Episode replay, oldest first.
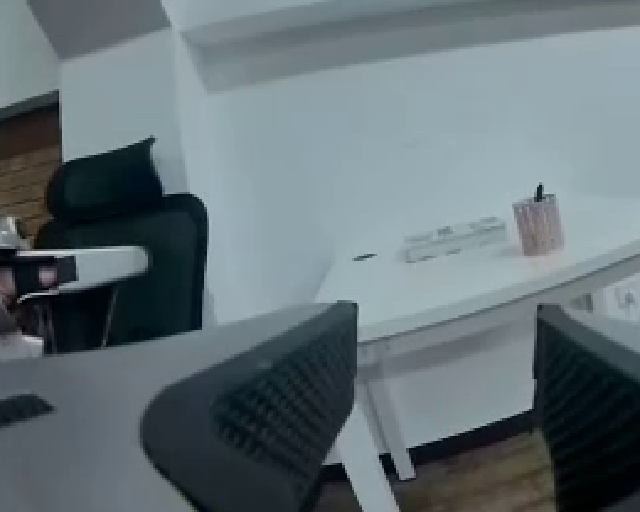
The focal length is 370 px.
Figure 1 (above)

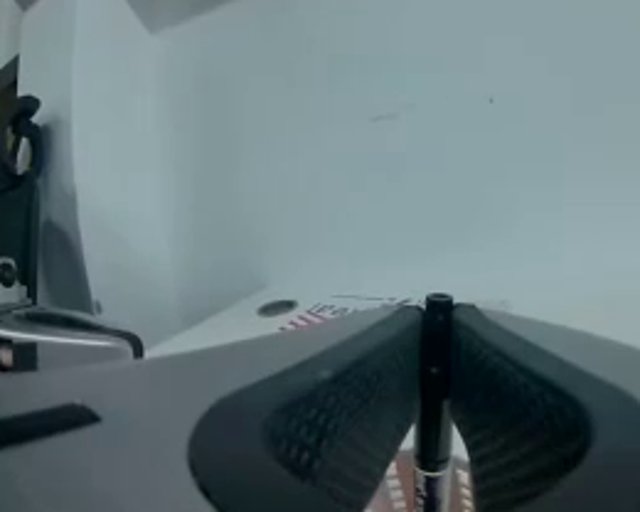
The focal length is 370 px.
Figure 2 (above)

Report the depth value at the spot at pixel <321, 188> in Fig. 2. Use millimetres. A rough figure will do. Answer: around 661 mm
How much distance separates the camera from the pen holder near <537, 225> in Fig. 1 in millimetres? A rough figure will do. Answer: around 599 mm
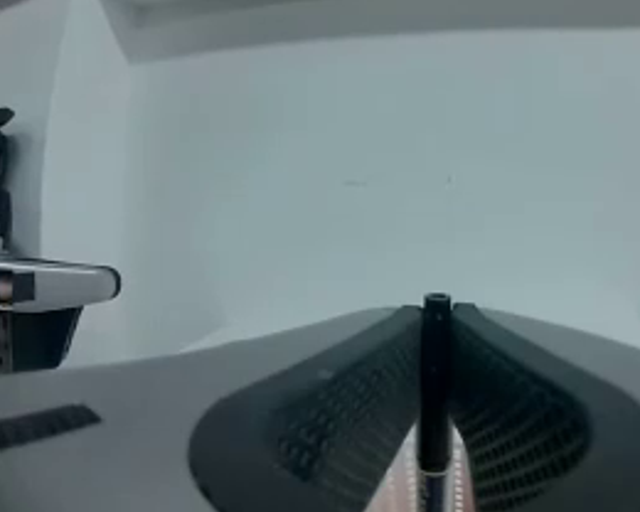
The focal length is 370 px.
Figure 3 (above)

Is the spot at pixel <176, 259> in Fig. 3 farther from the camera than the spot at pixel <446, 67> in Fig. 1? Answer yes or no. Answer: no
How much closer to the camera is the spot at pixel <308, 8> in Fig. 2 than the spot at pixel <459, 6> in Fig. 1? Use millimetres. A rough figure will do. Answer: 390 mm
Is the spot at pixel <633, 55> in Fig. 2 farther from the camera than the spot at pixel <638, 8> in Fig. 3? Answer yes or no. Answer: no
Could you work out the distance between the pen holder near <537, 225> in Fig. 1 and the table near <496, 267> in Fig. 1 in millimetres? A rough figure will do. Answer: around 109 mm
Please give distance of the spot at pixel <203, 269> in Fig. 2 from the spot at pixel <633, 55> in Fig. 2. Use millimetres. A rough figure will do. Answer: around 920 mm
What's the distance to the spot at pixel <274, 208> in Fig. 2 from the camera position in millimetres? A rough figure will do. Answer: around 726 mm
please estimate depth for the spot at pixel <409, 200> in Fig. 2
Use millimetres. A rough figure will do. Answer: around 580 mm
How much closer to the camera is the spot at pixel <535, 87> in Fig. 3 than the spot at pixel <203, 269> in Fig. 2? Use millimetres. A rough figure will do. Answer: 336 mm
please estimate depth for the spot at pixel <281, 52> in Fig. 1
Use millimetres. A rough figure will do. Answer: around 1090 mm
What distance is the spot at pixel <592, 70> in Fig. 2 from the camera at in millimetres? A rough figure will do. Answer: around 376 mm
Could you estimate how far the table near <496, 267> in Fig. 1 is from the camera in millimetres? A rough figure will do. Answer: around 640 mm
